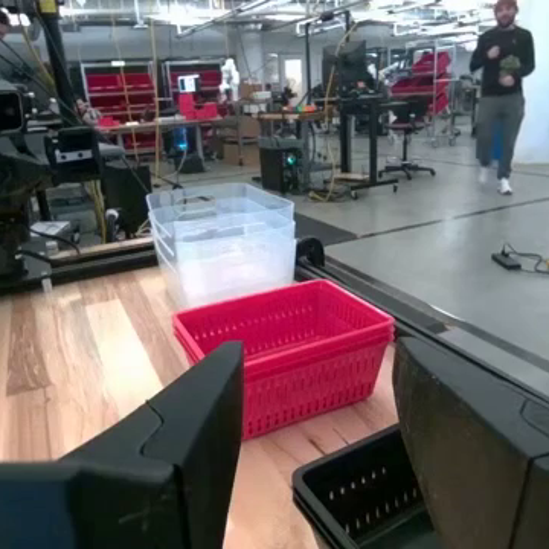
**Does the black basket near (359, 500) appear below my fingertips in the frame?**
Yes.

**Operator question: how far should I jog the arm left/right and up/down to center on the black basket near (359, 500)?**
Jog 35 millimetres right and 149 millimetres down.

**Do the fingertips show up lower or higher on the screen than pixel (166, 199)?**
In the shot, the fingertips appear lower than pixel (166, 199).

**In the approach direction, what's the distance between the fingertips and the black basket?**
112 millimetres.

